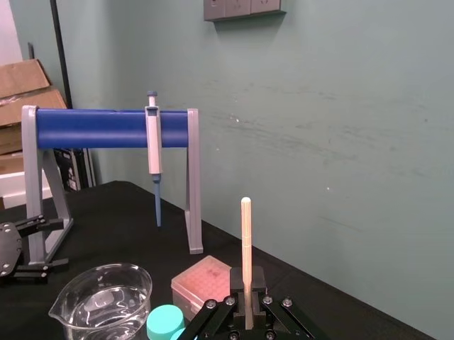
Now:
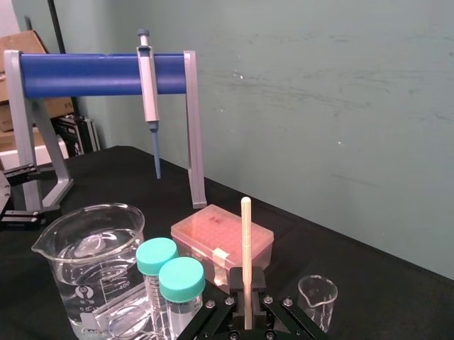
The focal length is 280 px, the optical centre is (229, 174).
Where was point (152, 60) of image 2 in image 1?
[159, 118]
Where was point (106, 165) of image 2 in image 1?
[104, 202]
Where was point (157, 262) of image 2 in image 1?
[166, 332]
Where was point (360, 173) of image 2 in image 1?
[346, 218]
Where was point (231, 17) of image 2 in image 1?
[230, 66]
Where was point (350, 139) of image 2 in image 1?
[338, 186]
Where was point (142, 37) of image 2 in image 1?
[151, 98]
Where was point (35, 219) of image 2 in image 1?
[45, 274]
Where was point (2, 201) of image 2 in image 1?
[14, 256]
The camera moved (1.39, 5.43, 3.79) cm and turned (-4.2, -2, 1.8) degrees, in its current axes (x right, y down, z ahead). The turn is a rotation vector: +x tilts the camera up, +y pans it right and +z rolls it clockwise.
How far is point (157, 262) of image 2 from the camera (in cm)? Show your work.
Same point in image 1: (166, 332)
Lens distortion: small
Corrected for the turn = (166, 332) rotated by (4.2, 2, -1.8) degrees = (183, 307)
Shift in y = 307 - 262 = 45 px
Pixels from centre = 307 - 174 = 133 px
Depth = (focal length · move down - pixels from centre · move ahead) / shift = (280 · 5.43 - 133 · 3.79) / 45 = (1520.4 - 504.07) / 45 = 1016.33 / 45 = 22.6 cm
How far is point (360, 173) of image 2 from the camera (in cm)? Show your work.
Same point in image 1: (346, 218)
Lens distortion: small
Corrected for the turn = (346, 218) rotated by (4.2, 2, -1.8) degrees = (358, 194)
Shift in y = 194 - 173 = 21 px
Pixels from centre = 194 - 174 = 20 px
Depth = (focal length · move down - pixels from centre · move ahead) / shift = (280 · 5.43 - 20 · 3.79) / 21 = (1520.4 - 75.8) / 21 = 1444.6 / 21 = 68.8 cm
